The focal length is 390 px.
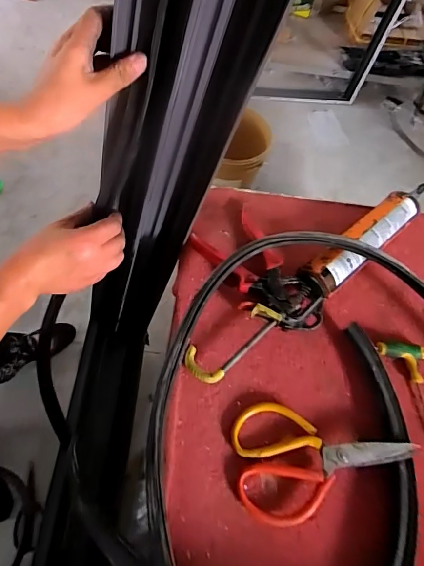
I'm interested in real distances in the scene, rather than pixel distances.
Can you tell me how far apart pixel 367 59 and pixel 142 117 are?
76.89 inches

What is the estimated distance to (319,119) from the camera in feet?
6.372

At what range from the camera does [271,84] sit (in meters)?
2.062

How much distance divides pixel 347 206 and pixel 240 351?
322mm

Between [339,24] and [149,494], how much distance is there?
2.512m

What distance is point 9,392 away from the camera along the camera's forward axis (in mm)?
1304

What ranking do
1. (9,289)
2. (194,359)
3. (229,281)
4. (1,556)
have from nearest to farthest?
1. (9,289)
2. (194,359)
3. (229,281)
4. (1,556)

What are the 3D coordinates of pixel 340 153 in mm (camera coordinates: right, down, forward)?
(631, -674, 1879)

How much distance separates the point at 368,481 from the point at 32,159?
157.9 cm

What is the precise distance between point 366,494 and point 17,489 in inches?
38.54

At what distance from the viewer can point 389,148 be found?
6.393 feet

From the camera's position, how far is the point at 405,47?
2.021 m

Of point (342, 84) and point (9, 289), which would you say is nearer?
point (9, 289)

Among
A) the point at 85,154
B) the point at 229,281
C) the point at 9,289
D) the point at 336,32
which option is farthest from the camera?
the point at 336,32

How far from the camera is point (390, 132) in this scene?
2000 millimetres

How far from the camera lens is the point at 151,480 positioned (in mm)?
461

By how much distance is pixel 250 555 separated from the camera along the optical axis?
1.584ft

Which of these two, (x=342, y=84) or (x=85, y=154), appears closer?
(x=85, y=154)

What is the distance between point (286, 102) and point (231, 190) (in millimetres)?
1552

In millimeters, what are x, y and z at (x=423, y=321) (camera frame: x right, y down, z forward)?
(295, 33, 619)

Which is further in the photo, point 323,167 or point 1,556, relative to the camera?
point 323,167

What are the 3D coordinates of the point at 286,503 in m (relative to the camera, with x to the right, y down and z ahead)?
(0.073, 0.212, 0.503)

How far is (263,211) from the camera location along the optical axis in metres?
0.652
